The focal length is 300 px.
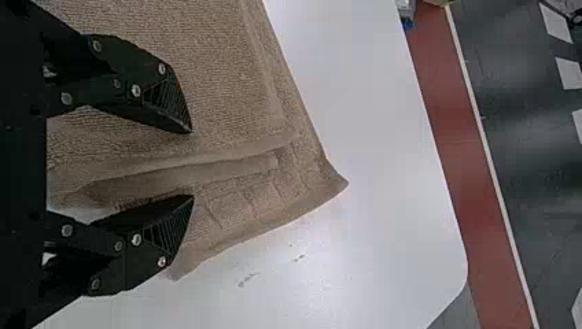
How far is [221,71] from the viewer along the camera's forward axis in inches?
8.96

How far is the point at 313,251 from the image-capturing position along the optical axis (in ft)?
0.863

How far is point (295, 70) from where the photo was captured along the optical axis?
28.9 cm

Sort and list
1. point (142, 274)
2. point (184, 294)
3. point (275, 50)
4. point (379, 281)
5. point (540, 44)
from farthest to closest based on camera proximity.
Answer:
point (540, 44) > point (379, 281) > point (275, 50) > point (184, 294) > point (142, 274)

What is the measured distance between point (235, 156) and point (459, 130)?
2.519m

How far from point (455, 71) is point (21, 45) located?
9.409 ft

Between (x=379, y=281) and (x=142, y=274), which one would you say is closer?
(x=142, y=274)

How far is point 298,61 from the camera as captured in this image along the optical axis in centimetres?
29.3

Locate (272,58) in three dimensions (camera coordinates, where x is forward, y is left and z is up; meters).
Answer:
(0.261, 0.020, 0.092)

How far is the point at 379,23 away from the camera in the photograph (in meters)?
0.391

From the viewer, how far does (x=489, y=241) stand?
91.22 inches

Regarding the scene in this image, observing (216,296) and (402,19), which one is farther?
(402,19)

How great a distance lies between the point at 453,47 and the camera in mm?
2554

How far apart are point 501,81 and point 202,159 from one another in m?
3.792

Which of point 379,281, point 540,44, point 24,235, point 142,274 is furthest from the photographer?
point 540,44

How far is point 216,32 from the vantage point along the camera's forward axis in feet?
0.749

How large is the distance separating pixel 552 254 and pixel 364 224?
12.786ft

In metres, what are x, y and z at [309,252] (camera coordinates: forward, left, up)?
(0.260, -0.012, -0.078)

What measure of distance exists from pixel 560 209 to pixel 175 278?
4.700 metres

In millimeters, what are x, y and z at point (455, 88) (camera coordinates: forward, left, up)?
(2429, -1309, 615)

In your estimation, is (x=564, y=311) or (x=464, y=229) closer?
(x=464, y=229)

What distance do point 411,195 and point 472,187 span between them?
2.317 meters

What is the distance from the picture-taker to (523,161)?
3.094m
